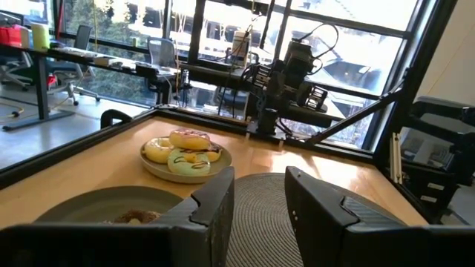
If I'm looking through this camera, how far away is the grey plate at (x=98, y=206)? 332 millimeters
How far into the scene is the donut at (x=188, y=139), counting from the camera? 480 millimeters
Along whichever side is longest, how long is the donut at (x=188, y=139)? 85 millimeters
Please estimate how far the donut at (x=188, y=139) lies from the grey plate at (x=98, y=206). 198 millimeters
